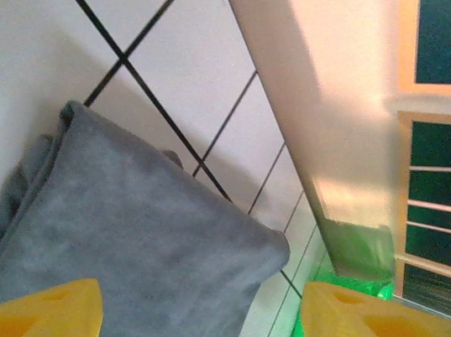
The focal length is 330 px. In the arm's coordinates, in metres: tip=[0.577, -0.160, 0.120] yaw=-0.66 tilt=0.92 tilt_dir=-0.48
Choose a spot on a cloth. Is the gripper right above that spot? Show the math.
Cloth: at (94, 204)
Spot straight below the gripper: (44, 217)
Error right in the picture ≈ 0.022 m
Error up in the picture ≈ 0.002 m
Picture right, in the arm's axes = (cos(yaw), sin(yaw)) = (cos(-0.66), sin(-0.66)) = (0.790, -0.613)
Picture up, in the arm's axes = (-sin(yaw), cos(yaw)) = (0.613, 0.790)
Move = error right × picture right + error up × picture up = 0.022 × (0.790, -0.613) + 0.002 × (0.613, 0.790) = (0.019, -0.012) m
New position = tip + move = (0.577, -0.160) + (0.019, -0.012) = (0.596, -0.172) m
Distance to move = √(0.019² + (-0.012)²) = 0.022 m
Lined up (within 0.02 m)? 0.022 ≥ 0.02, so no
